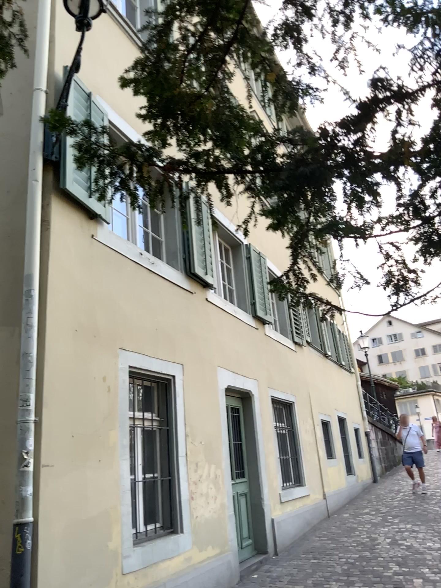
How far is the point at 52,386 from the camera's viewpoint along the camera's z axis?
11.1 feet

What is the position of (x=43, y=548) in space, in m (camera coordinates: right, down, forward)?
(-1.10, 1.59, 3.04)

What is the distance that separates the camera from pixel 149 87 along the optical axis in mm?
1816

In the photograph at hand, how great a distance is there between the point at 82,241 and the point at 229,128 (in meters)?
2.43

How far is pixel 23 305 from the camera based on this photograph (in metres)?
3.49

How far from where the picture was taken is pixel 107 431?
153 inches

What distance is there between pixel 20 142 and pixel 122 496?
9.48 ft

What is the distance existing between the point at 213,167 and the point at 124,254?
117 inches

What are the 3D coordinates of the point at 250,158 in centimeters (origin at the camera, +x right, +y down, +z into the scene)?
(10, -47, 172)

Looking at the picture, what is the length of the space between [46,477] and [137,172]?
2.28m

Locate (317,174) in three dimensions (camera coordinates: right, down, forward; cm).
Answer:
(16, -20, 81)

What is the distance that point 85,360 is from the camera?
3805 millimetres

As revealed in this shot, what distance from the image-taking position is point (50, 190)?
3762 mm

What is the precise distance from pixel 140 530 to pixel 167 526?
0.49 meters

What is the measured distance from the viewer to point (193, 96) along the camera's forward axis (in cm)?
206

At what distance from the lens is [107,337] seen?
415 cm

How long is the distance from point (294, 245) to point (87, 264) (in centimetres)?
256

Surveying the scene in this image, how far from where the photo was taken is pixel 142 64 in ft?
5.84
